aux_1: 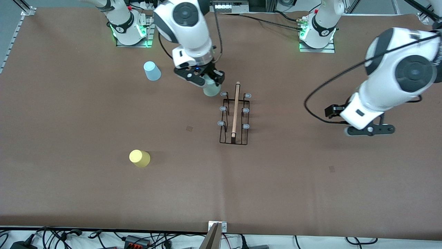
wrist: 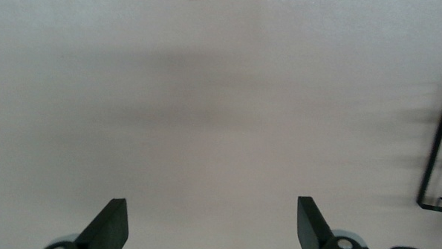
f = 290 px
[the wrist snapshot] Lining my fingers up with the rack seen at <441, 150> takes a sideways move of 0.342 meters right.
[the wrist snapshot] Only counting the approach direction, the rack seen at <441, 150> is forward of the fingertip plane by 0.285 meters.
